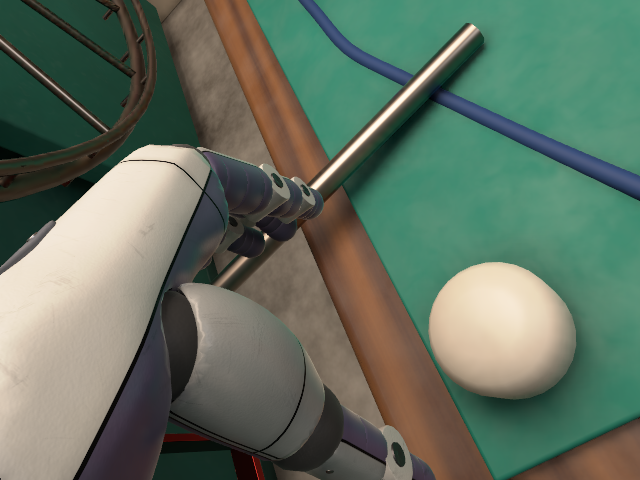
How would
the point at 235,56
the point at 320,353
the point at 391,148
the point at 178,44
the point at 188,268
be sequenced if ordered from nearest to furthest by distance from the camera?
the point at 188,268, the point at 391,148, the point at 235,56, the point at 320,353, the point at 178,44

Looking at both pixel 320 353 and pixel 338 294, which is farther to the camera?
pixel 320 353

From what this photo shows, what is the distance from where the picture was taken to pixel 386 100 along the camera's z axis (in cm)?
49.8

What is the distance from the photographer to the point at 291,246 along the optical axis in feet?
4.956

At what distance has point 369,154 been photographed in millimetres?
462

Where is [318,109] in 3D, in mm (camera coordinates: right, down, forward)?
(-2, -142, 551)

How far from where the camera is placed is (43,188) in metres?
0.427

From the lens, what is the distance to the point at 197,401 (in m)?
0.097

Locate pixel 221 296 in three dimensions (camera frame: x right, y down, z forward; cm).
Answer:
(-2.0, 1.2, 10.3)

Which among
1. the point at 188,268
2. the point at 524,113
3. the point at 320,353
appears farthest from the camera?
the point at 320,353

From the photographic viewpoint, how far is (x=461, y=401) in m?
0.374

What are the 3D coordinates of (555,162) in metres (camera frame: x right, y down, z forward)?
(0.179, -0.059, 0.383)

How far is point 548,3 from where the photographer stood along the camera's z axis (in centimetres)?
42.4

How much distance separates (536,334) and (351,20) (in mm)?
405

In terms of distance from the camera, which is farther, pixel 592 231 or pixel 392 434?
pixel 592 231

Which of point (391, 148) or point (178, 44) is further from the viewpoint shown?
point (178, 44)

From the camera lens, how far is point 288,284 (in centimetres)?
147.5

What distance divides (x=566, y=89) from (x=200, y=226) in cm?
37.2

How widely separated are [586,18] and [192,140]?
4.858 ft

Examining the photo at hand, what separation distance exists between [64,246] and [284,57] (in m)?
0.563

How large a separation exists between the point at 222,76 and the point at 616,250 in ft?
6.077

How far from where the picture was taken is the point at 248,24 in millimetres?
695

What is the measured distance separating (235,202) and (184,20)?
240.8cm
